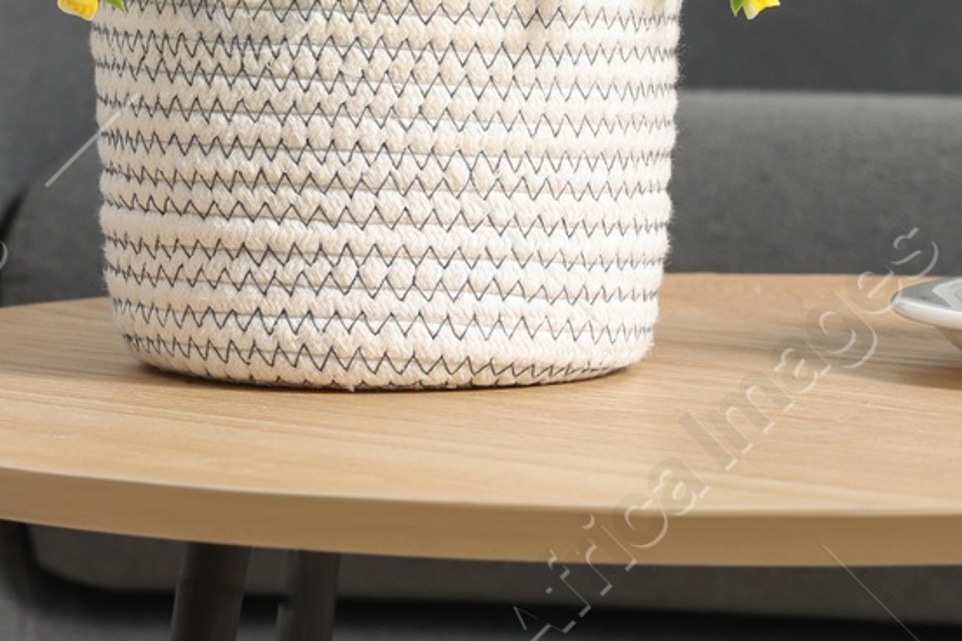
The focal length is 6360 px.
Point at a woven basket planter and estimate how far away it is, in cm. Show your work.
Location: (386, 159)
Opposite edges: (96, 162), (670, 150)
Size in the image = sqrt((670 - 96)^2 + (162 - 150)^2) = 574 px
Physical size: about 14.3 cm
Depth = focal length * physical size / size in the image = 6360 * 14.3 / 574 = 158.4 cm
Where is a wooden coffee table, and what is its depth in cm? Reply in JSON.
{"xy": [717, 497], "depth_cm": 144.1}
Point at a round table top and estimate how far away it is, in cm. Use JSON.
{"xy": [750, 443], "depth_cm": 151.6}
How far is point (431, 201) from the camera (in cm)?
158.5
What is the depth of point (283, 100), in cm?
158.1
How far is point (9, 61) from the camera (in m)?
2.204
